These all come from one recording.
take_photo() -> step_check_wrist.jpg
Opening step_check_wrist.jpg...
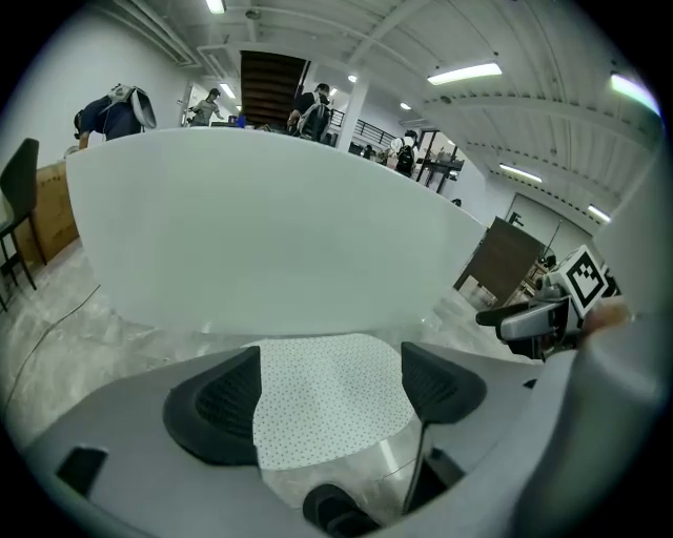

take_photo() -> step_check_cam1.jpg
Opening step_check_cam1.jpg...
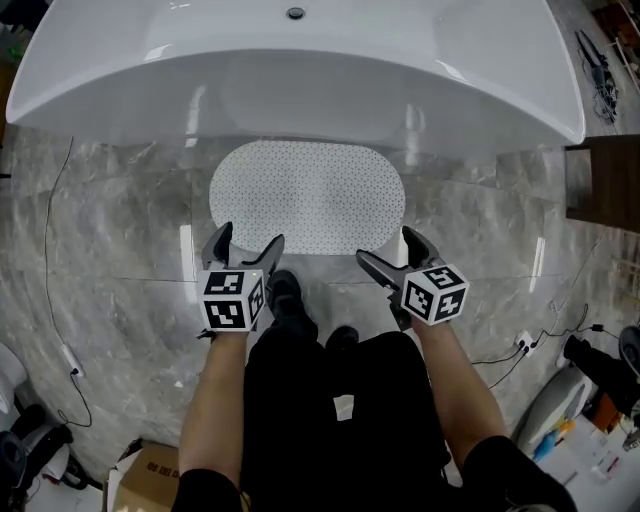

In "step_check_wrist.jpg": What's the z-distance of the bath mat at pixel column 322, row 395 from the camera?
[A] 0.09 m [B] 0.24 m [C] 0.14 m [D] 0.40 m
D
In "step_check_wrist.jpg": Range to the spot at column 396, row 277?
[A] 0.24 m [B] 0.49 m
B
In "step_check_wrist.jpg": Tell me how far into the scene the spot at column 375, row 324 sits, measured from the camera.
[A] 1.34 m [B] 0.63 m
B
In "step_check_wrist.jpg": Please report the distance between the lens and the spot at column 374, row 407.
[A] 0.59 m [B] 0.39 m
B
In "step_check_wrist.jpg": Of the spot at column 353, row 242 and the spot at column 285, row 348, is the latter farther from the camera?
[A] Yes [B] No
A
